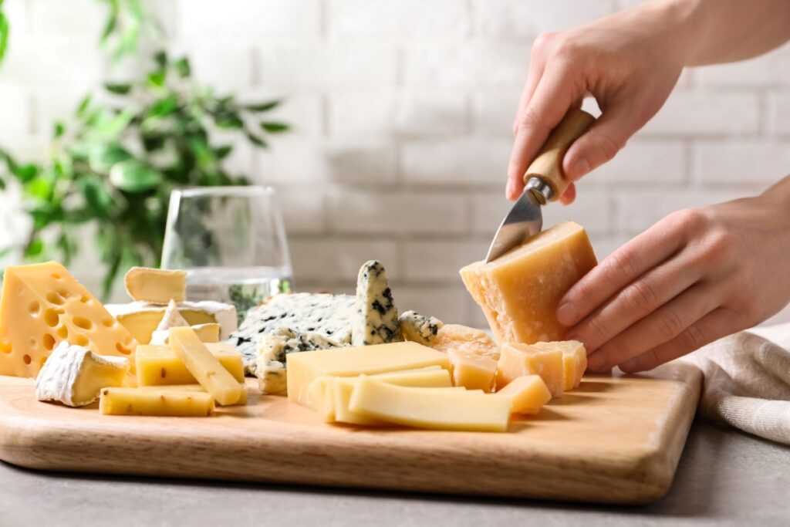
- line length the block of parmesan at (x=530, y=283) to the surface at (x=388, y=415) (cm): 15.6
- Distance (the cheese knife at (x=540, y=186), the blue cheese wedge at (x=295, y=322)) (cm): 17.5
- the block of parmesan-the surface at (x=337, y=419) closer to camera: surface at (x=337, y=419)
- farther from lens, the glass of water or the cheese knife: glass of water
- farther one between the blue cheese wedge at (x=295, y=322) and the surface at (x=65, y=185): surface at (x=65, y=185)
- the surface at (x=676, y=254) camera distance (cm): 75.8
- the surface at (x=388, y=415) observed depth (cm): 65.2
